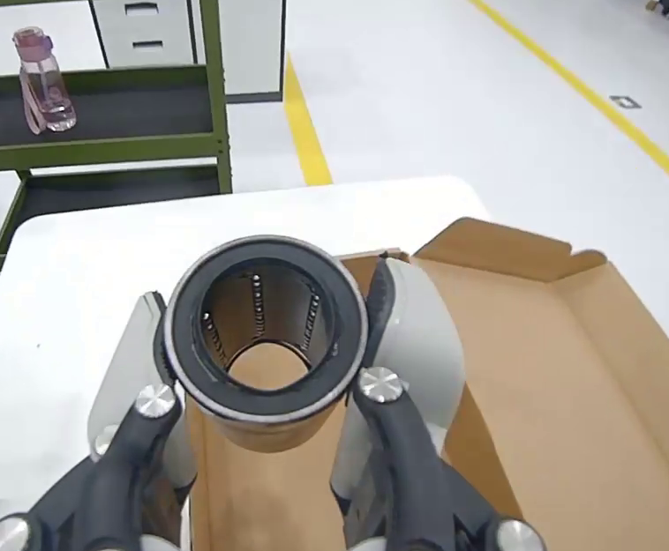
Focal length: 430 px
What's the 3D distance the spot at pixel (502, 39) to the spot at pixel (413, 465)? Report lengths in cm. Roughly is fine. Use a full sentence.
Measured in 3D, the distance from the spot at pixel (502, 39) to the spot at pixel (413, 465) is 264 cm.

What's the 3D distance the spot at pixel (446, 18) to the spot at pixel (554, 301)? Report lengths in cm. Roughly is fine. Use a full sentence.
Measured in 3D, the distance from the spot at pixel (446, 18) to the spot at pixel (554, 301) is 239 cm.

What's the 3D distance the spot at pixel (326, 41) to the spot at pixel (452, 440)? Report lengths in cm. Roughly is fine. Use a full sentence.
Measured in 3D, the distance from the spot at pixel (326, 41) to the spot at pixel (452, 440) is 215 cm.

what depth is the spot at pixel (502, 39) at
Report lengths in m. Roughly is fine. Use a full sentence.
The spot at pixel (502, 39) has a depth from the camera of 2.25 m.

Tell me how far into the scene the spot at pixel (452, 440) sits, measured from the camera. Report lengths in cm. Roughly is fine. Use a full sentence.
The spot at pixel (452, 440) is at a depth of 34 cm.

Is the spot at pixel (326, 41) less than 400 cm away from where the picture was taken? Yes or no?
Yes

